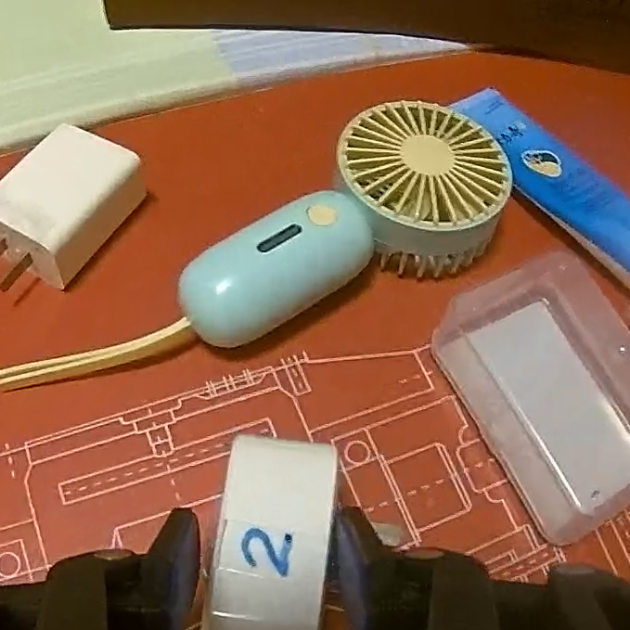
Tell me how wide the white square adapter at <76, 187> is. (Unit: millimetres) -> Roughly 57 millimetres
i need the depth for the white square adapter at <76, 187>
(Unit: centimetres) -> Roughly 23.0 centimetres
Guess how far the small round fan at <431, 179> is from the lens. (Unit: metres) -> Roughly 0.226 metres
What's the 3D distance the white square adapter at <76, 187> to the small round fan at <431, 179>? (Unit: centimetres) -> Roughly 12.3 centimetres
